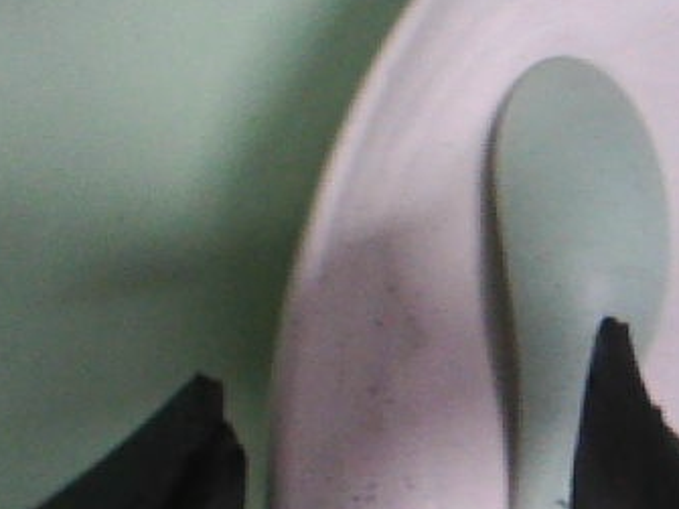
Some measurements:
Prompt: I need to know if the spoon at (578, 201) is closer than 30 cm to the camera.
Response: Yes.

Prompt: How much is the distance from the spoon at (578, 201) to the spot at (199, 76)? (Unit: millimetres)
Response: 69 mm.

